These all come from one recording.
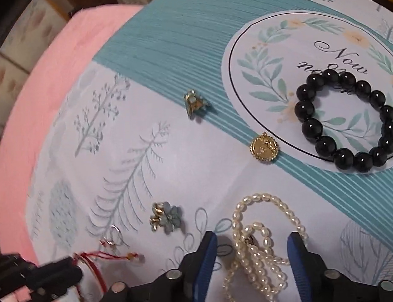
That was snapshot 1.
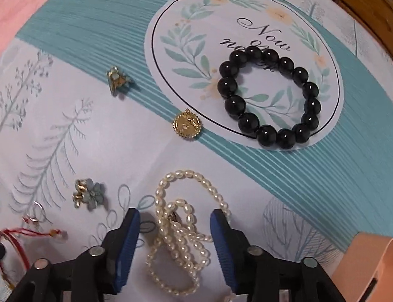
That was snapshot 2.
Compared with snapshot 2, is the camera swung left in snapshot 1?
yes
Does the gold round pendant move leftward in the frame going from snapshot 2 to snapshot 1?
no
